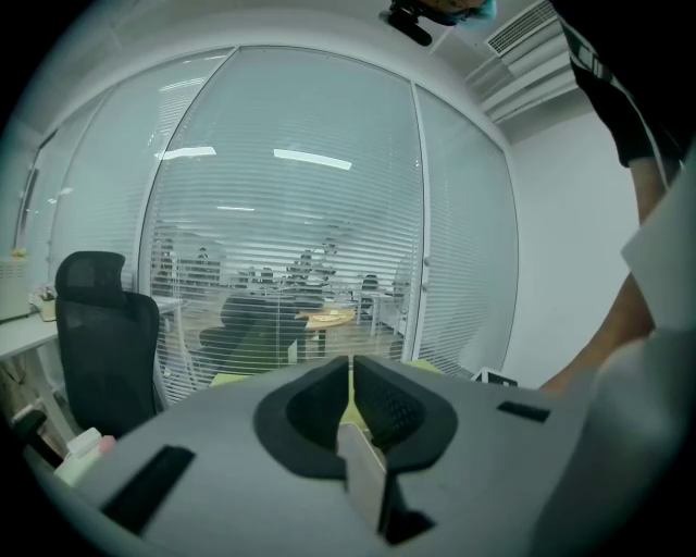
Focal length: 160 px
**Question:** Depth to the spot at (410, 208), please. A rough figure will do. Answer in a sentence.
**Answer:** The depth of the spot at (410, 208) is 24 inches.

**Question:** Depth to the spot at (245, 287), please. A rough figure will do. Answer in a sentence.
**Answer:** The depth of the spot at (245, 287) is 18 inches.

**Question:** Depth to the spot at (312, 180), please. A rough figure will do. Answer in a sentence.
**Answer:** The depth of the spot at (312, 180) is 20 inches.

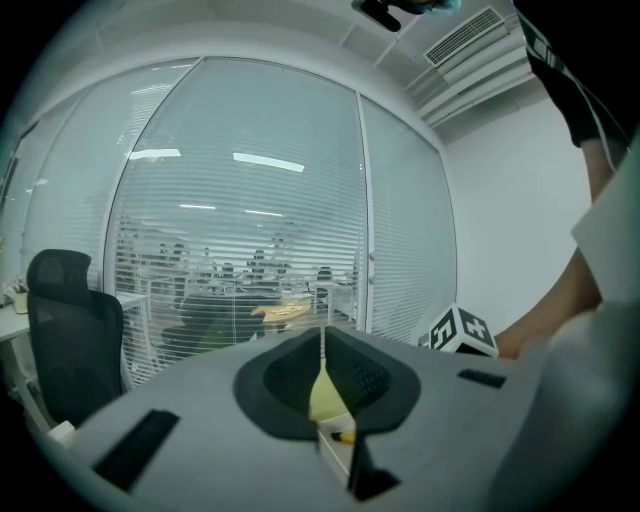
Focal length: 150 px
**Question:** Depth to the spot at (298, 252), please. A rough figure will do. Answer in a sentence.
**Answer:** The depth of the spot at (298, 252) is 21 inches.

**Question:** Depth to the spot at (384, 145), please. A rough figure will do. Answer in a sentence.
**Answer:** The depth of the spot at (384, 145) is 30 inches.

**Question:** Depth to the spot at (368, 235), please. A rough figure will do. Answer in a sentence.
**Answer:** The depth of the spot at (368, 235) is 25 inches.

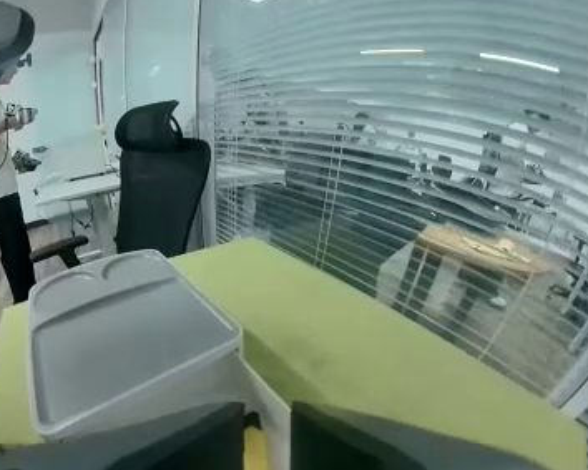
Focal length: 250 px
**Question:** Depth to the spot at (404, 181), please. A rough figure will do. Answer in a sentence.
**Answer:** The depth of the spot at (404, 181) is 16 inches.

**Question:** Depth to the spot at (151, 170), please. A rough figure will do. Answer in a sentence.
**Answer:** The depth of the spot at (151, 170) is 31 inches.

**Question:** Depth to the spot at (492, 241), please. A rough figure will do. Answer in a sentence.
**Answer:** The depth of the spot at (492, 241) is 12 inches.

